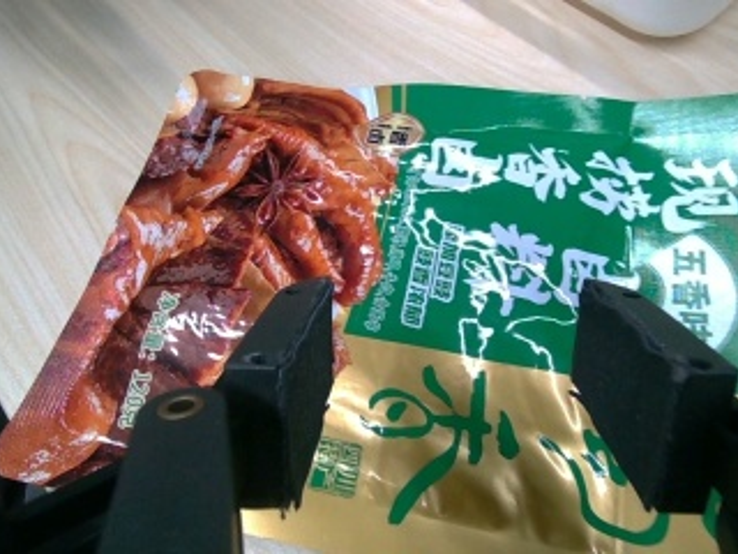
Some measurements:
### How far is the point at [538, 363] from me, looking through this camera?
14.0 cm, roughly.

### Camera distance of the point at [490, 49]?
Around 20.7 cm.

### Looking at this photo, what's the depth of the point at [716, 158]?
Around 15.7 cm.

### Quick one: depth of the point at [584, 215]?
Its depth is about 15.7 cm.

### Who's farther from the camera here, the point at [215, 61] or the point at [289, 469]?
The point at [215, 61], it's more distant.

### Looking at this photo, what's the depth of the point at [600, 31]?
About 20.3 cm from the camera.

